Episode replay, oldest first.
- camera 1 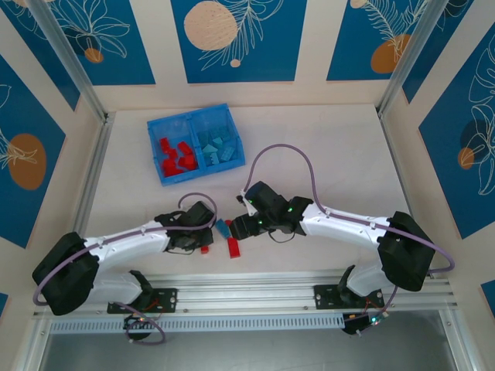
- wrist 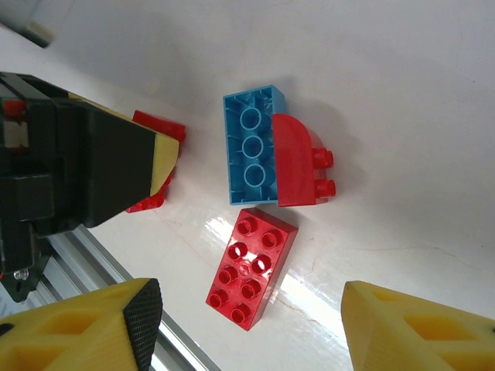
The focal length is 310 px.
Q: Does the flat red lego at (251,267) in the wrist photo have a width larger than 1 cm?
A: yep
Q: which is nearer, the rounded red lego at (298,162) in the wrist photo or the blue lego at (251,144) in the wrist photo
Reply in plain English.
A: The rounded red lego is closest.
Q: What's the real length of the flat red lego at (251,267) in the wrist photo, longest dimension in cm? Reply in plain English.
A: 6.4 cm.
